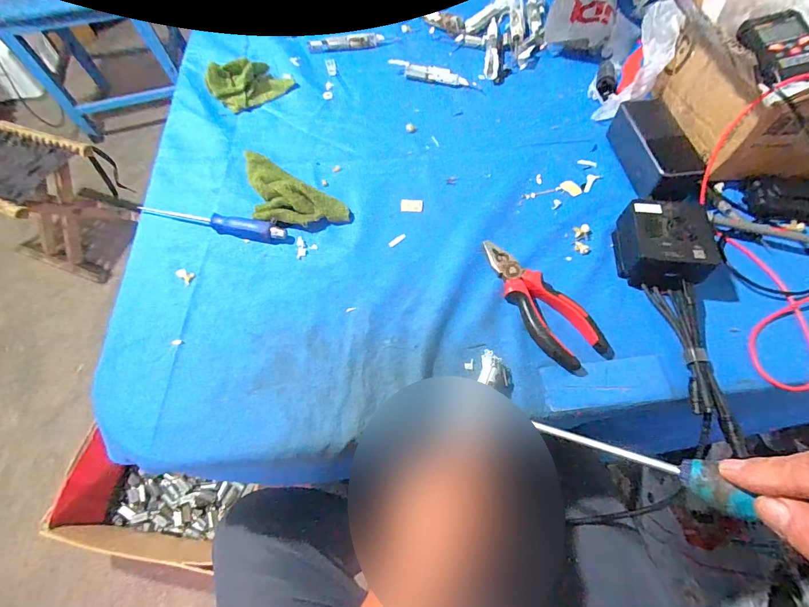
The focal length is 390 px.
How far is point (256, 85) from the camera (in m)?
0.551
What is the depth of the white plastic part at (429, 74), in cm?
58.3
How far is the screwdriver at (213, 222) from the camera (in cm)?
46.2
